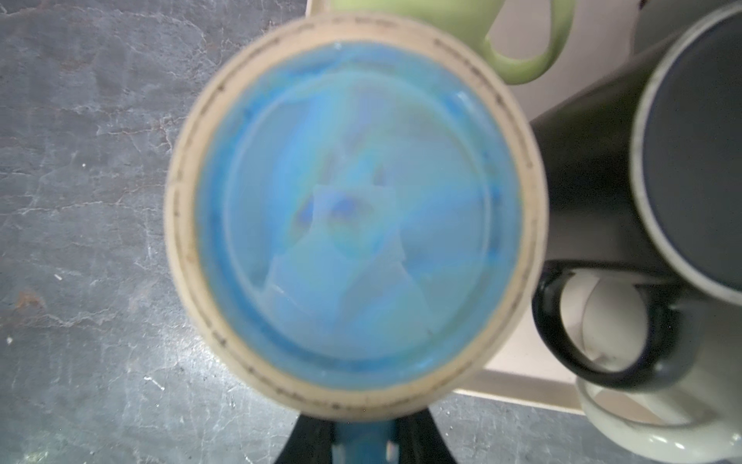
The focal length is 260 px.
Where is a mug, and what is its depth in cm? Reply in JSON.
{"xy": [640, 144], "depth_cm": 7.0}
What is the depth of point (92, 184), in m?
0.171
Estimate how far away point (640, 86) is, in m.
0.071
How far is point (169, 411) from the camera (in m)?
0.175
